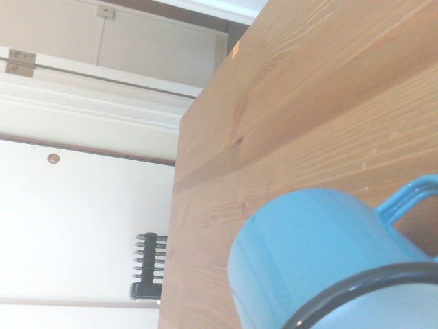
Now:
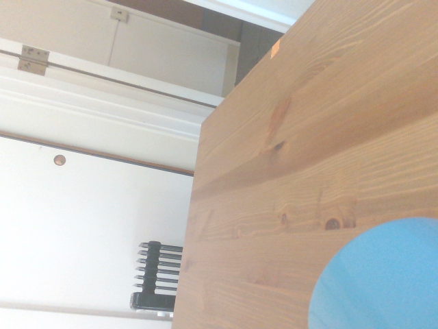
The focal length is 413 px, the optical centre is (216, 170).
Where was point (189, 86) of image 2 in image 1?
[179, 78]
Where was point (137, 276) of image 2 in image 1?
[135, 267]
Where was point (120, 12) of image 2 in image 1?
[106, 10]
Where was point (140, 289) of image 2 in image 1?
[139, 279]
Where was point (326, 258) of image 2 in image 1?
hidden
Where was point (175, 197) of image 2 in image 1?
[169, 189]
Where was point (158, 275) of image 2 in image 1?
[156, 265]
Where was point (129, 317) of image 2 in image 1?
[129, 306]
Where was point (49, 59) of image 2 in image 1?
[36, 61]
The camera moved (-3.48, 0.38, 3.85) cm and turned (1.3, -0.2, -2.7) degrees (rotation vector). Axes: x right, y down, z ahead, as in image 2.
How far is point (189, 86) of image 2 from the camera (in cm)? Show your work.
Same point in image 1: (179, 78)
Lens distortion: small
Corrected for the turn = (179, 78) rotated by (-1.3, 0.2, 2.7) degrees = (185, 86)
Shift in x = 185 - 189 = -4 px, too small to triangulate
Estimated depth ≈ 309.5 cm
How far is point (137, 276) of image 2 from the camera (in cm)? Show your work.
Same point in image 1: (135, 267)
Lens distortion: small
Corrected for the turn = (135, 267) rotated by (-1.3, 0.2, 2.7) degrees = (131, 273)
Shift in x = 131 - 137 = -6 px, too small to triangulate
Estimated depth ≈ 202.7 cm
